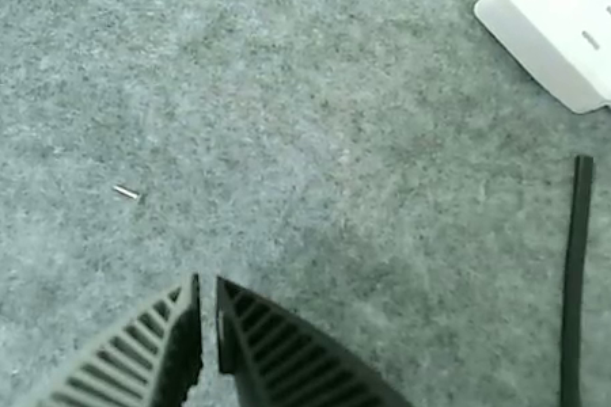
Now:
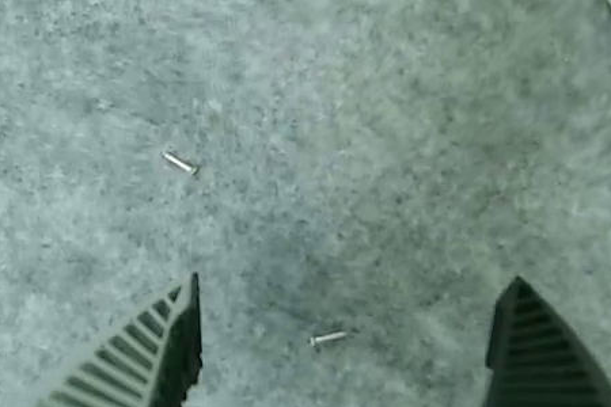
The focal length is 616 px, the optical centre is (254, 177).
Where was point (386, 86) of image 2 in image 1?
[300, 109]
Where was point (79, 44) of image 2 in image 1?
[33, 102]
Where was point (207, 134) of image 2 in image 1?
[149, 166]
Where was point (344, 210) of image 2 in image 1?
[277, 219]
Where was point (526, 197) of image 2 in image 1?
[438, 191]
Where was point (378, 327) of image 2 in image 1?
[322, 321]
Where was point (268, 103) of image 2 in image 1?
[200, 134]
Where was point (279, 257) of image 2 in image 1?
[223, 266]
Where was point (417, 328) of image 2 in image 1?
[358, 319]
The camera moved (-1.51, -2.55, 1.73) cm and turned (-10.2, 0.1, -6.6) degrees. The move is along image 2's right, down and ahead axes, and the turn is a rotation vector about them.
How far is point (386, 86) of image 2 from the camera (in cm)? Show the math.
In image 1: (300, 109)
Lens distortion: small
Without the rotation = (300, 109) rotated by (10.2, -0.1, 6.6) degrees = (315, 1)
Parallax in y = 1 − 86 = -85 px
Pixels from centre = 1 − 177 = -176 px
Depth = (focal length × move down − pixels from centre × move ahead) ÷ parallax = (616 × (-2.55) − (-176) × 1.73) ÷ (-85) = (-1570.8 − (-304.48)) ÷ (-85) = -1266.32 ÷ (-85) = 14.9 cm
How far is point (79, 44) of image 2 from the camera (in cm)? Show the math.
In image 1: (33, 102)
Lens distortion: small
Without the rotation = (33, 102) rotated by (10.2, -0.1, 6.6) degrees = (39, -39)
Parallax in y = -39 − 44 = -83 px
Pixels from centre = -39 − 177 = -216 px
Depth = (focal length × move down − pixels from centre × move ahead) ÷ parallax = (616 × (-2.55) − (-216) × 1.73) ÷ (-83) = (-1570.8 − (-373.68)) ÷ (-83) = -1197.12 ÷ (-83) = 14.4 cm
